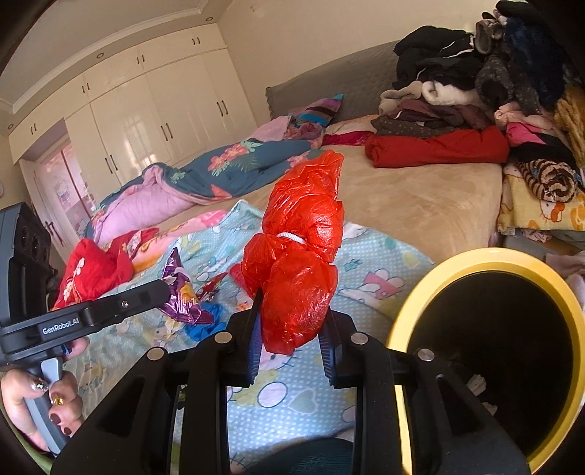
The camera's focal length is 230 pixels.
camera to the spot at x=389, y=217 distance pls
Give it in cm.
41.4 centimetres.
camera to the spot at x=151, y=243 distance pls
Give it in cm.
59.2 centimetres.
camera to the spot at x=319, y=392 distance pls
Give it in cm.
19.5 centimetres.
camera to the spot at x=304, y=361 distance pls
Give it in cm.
22.3 centimetres.
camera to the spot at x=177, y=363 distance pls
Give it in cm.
6.6 centimetres.
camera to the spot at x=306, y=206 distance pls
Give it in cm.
12.0 centimetres.
